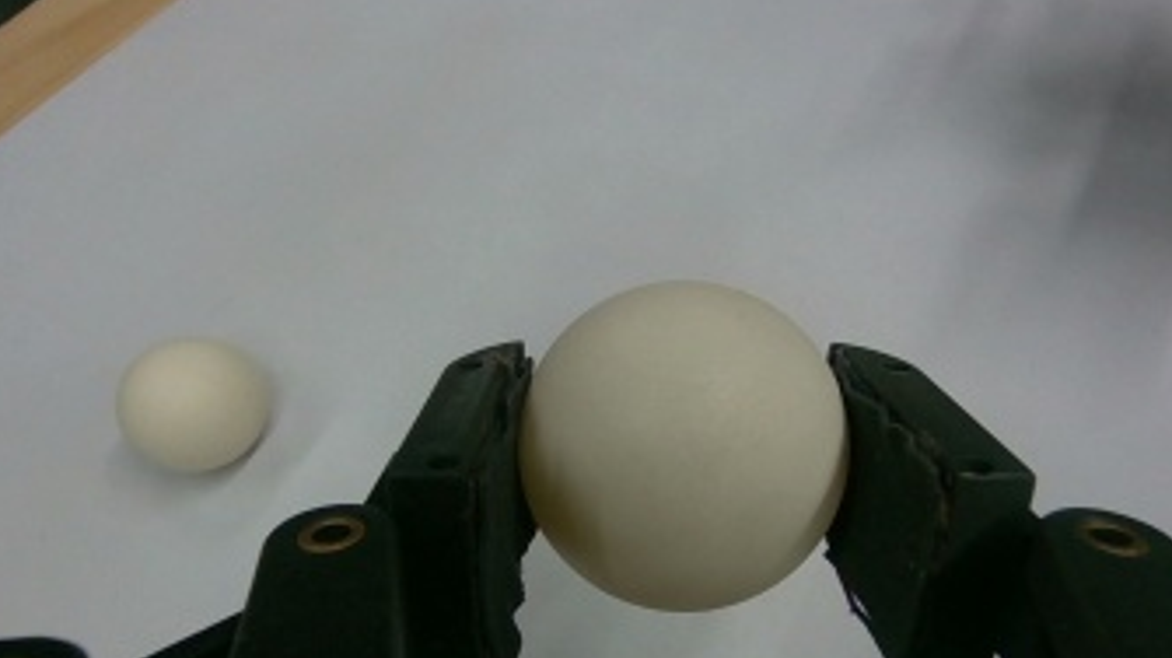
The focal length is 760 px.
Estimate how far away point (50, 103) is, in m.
0.32
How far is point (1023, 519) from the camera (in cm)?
7.3
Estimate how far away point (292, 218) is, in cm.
28.6
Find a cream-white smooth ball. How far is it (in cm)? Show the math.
Position in the image: (683, 425)
Opposite edges: (519, 448), (844, 448)
Span in the image = 844 - 519 = 325 px
Physical span ~ 3.8 cm
Depth = focal length * physical span / span in the image = 760 * 3.8 / 325 = 8.9 cm
